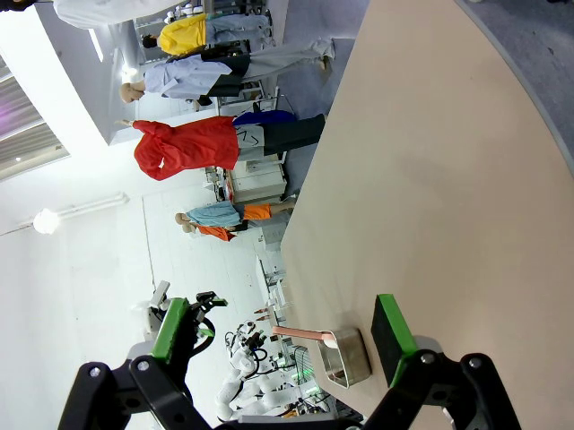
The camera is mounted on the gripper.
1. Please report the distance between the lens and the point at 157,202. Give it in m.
4.88 metres
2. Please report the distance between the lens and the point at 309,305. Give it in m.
1.01 metres
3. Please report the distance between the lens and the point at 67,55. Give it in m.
2.35 metres
